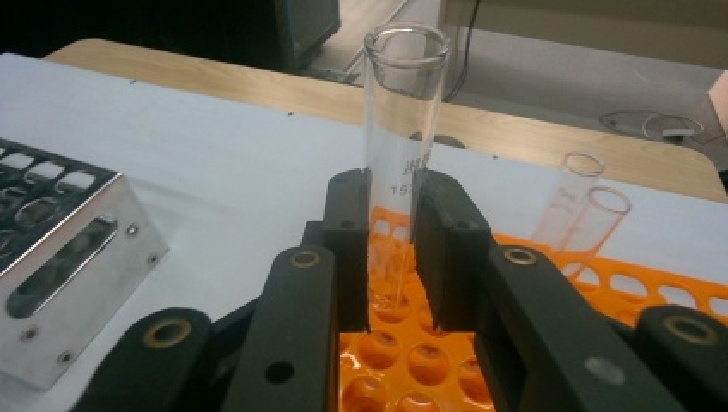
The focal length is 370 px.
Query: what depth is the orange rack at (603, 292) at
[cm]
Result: 19
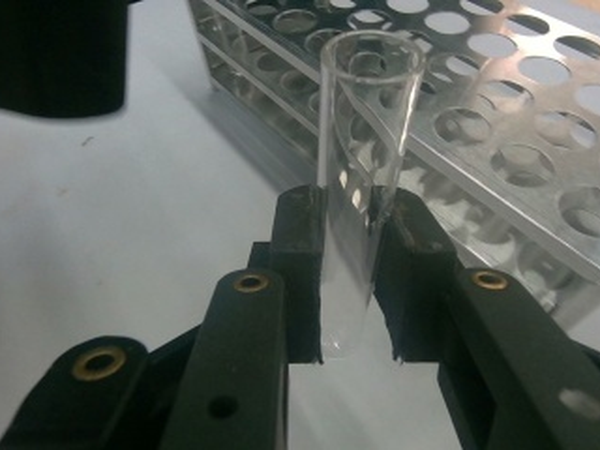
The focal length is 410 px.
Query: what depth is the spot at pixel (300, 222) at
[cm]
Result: 9
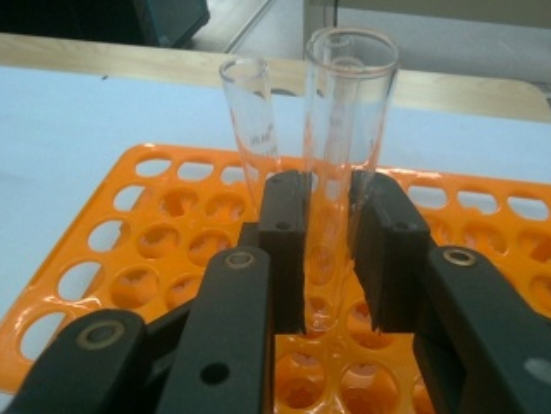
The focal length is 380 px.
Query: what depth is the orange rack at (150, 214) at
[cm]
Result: 17
